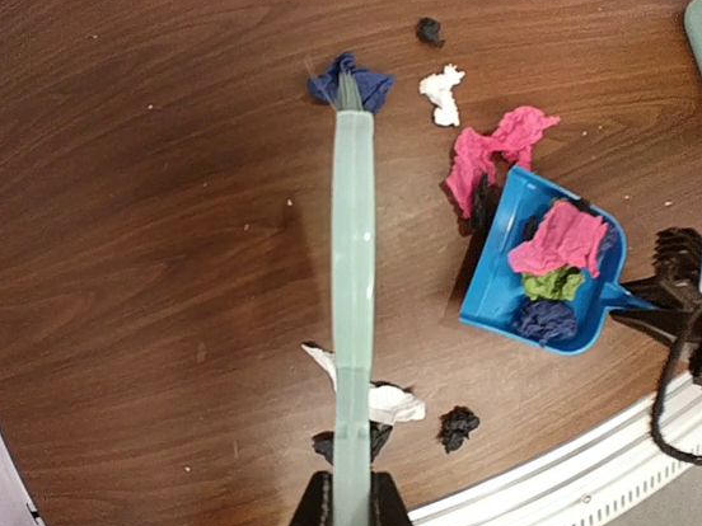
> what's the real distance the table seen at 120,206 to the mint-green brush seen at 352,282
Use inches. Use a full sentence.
The segment joining the table seen at 120,206 and the mint-green brush seen at 352,282 has a length of 12.0 inches.
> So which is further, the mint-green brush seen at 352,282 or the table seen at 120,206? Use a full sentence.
Of the mint-green brush seen at 352,282 and the table seen at 120,206, the camera is farther from the table.
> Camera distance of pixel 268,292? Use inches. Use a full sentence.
From where the picture was taken, pixel 268,292 is about 13.2 inches away.
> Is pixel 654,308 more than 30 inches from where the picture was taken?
no
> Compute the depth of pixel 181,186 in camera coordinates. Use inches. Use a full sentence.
From the viewpoint of this photo, pixel 181,186 is 13.0 inches away.
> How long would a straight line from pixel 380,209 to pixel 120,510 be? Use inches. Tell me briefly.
Straight-line distance, pixel 380,209 to pixel 120,510: 14.7 inches.
